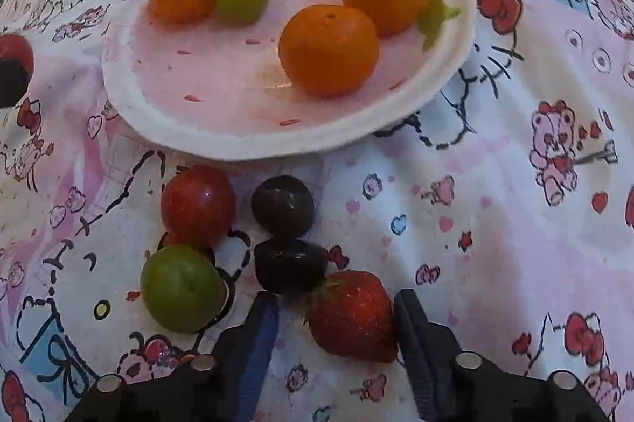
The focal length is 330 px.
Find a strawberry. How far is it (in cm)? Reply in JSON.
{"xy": [350, 322], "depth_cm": 10.2}
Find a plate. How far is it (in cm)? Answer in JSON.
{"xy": [207, 89], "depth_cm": 14.9}
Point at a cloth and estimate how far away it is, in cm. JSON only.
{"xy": [578, 205], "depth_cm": 12.3}
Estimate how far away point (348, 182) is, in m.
0.130
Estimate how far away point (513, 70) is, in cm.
13.9
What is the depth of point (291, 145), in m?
0.118
